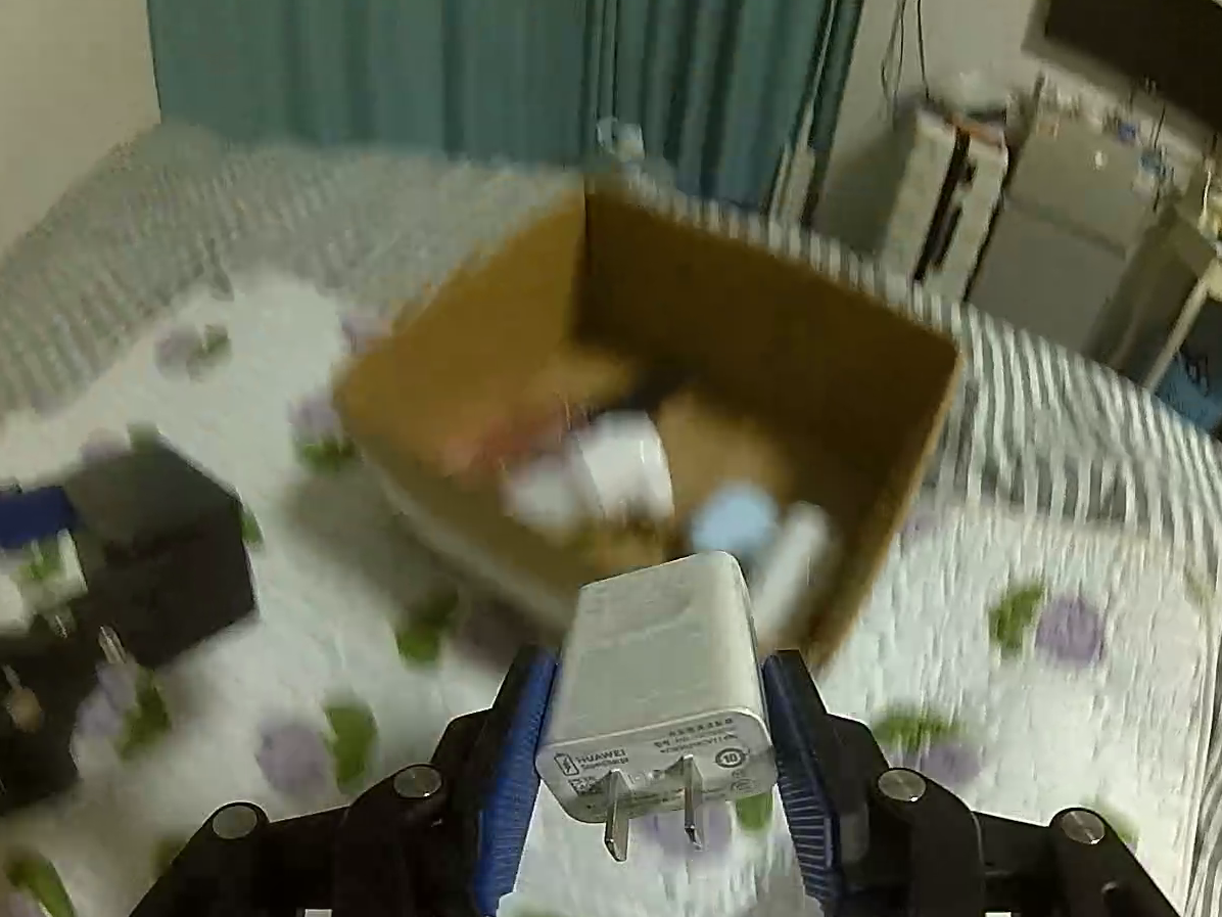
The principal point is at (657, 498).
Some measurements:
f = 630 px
Question: Relative to the camera, what is the 3D location of the white plug charger? Give three values in m along the axes x right, y down, z forward.
Answer: (0.000, 0.033, 0.092)

